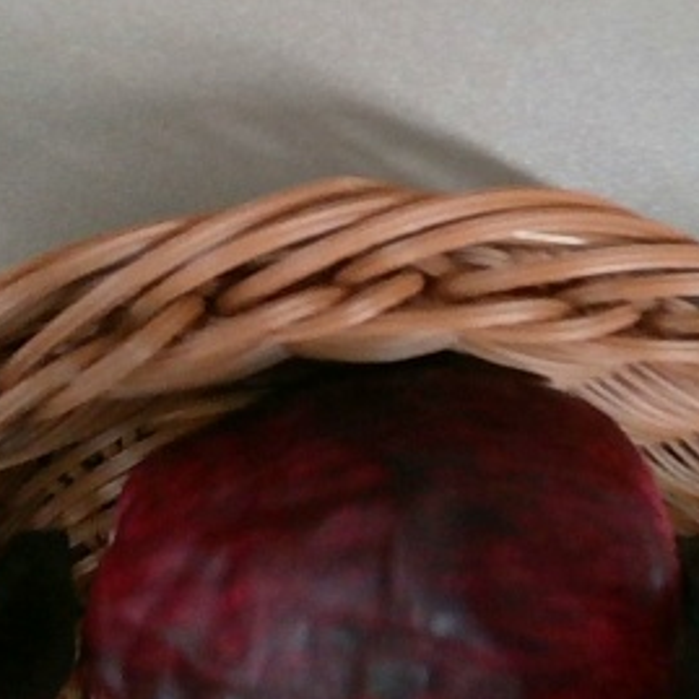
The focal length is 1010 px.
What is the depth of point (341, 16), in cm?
17.4
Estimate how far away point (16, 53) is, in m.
0.163
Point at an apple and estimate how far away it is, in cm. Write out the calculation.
Position in the image: (385, 606)
Endpoints: (89, 592), (679, 592)
Span in the image = 679 - 89 = 590 px
True span ≈ 7.5 cm
Depth = focal length × true span / span in the image = 1010 × 7.5 / 590 = 12.8 cm
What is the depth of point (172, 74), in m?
0.169
